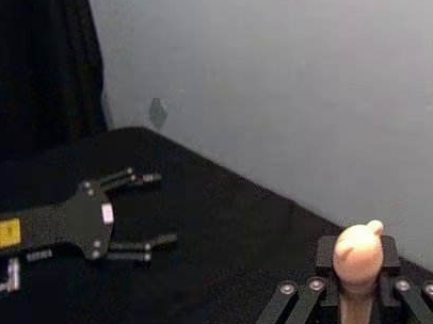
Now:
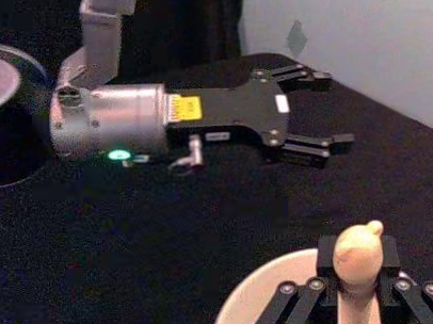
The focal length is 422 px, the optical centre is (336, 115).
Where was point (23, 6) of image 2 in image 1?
out of view
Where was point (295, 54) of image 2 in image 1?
[158, 127]
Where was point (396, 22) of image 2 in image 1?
[241, 103]
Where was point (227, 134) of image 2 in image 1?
[49, 252]
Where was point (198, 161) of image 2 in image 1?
[16, 286]
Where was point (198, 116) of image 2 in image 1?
[17, 240]
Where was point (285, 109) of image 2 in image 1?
[110, 218]
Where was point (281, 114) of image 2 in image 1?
[105, 224]
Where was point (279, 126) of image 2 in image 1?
[103, 236]
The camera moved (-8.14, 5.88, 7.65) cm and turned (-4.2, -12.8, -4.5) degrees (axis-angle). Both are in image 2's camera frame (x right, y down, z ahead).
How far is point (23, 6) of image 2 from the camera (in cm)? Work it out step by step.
Match in image 1: out of view, so can't triangulate
Estimated depth ≈ 76.7 cm
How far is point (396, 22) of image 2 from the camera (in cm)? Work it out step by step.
Match in image 1: (241, 103)
Lens distortion: small
With the camera's turn undone = (241, 103) rotated by (4.2, 12.8, 4.5) degrees = (339, 69)
Disparity in x = 339 − 396 = -57 px
Pixels from centre = 339 − 336 = 3 px
Depth = (focal length × move right − pixels from centre × move ahead) / disparity = (422 × (-8.14) − 3 × 7.65) / (-57) = (-3435.08 − 22.95) / (-57) = -3458.03 / (-57) = 60.7 cm
